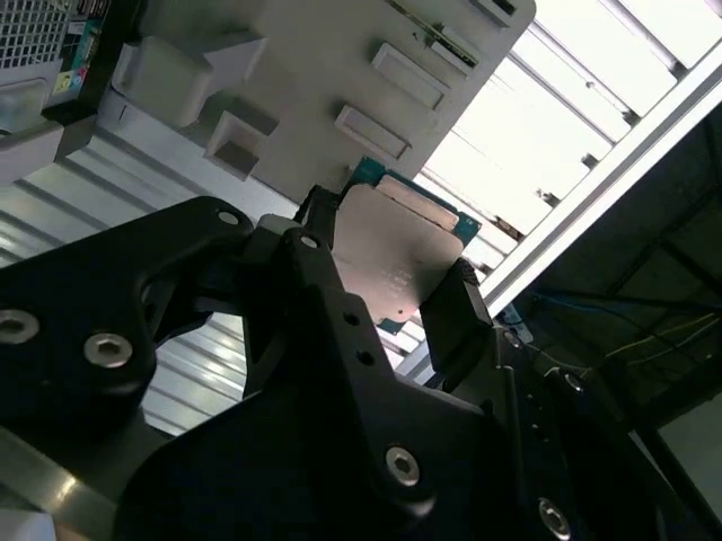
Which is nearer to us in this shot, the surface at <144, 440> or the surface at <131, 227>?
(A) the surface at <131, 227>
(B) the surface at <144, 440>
B
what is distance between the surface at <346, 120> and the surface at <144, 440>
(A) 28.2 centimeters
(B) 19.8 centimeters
A
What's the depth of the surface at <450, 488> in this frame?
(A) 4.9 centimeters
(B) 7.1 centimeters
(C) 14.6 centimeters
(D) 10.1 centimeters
B
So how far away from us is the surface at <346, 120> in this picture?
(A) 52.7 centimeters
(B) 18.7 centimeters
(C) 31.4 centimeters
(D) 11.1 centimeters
C
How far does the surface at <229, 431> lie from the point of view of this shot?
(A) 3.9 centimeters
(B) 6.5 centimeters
B
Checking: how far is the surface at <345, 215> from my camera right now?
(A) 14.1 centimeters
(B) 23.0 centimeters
A
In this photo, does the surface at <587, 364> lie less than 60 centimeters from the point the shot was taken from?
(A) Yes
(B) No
B
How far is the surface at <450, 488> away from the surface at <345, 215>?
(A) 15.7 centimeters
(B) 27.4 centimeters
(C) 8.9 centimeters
C
